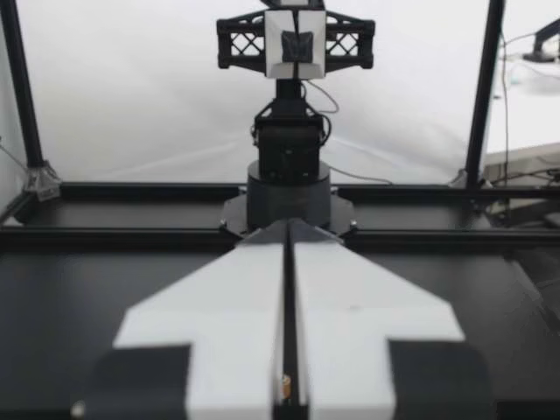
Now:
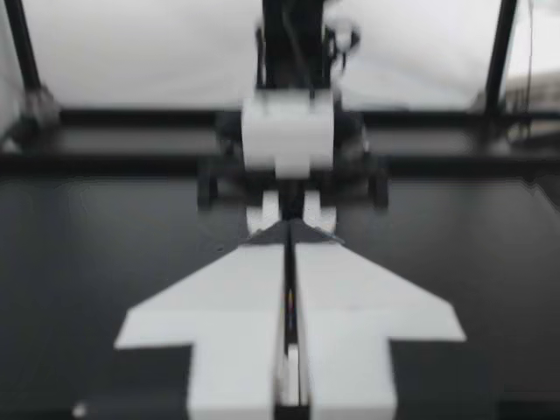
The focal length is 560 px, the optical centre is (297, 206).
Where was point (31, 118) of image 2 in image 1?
[32, 193]
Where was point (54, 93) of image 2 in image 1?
[56, 169]
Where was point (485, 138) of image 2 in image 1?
[467, 215]
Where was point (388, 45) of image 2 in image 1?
[374, 125]
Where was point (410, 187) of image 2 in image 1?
[396, 261]
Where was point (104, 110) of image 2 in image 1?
[103, 186]
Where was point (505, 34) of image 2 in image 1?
[482, 116]
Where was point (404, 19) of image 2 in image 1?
[388, 103]
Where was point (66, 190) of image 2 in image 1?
[65, 264]
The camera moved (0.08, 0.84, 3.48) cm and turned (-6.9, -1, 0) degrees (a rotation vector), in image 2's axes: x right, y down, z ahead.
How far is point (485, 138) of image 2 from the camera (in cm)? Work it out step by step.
Match in image 1: (467, 215)
Lens distortion: small
Without the rotation = (467, 215) rotated by (6.9, 1, 0) degrees = (479, 147)
Disparity in y = 147 - 138 = 9 px, too small to triangulate
Depth ~ 82.3 cm
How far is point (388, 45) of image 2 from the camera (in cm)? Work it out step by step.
Match in image 1: (374, 125)
Lens distortion: small
Without the rotation = (374, 125) rotated by (6.9, 1, 0) degrees = (386, 54)
Disparity in y = 54 - 45 = 9 px, too small to triangulate
Depth ~ 89.3 cm
